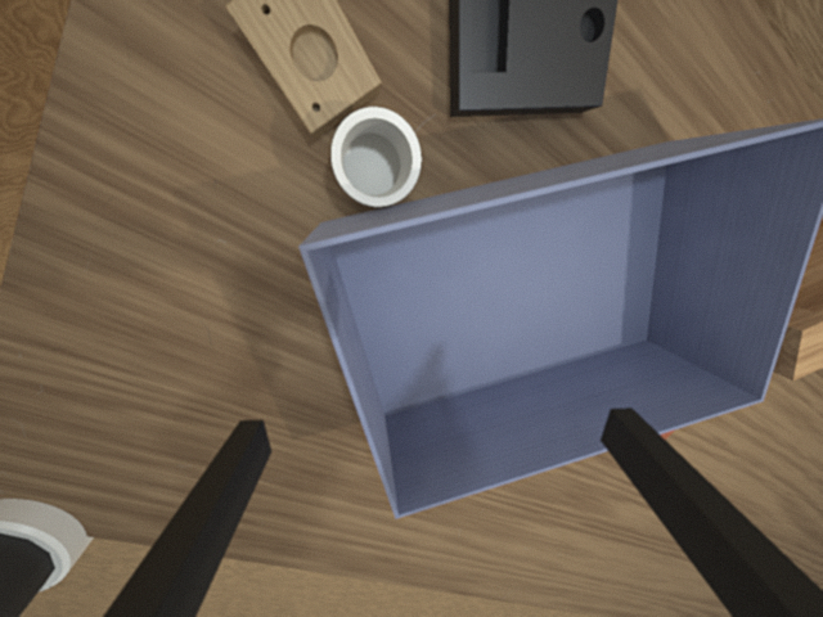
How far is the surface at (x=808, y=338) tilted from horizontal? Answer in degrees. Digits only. 1
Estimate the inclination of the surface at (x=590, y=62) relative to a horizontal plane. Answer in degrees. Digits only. 0
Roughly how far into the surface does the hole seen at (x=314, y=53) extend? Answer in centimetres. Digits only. 0.7
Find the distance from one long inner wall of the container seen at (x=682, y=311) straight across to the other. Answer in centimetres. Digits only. 16.7
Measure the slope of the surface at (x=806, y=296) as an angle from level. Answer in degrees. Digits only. 90
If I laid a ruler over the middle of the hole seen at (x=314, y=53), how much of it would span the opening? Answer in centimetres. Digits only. 2.3
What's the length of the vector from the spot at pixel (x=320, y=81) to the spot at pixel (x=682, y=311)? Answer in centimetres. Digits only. 30.6
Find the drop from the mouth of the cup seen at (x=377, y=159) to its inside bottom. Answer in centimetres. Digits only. 4.2
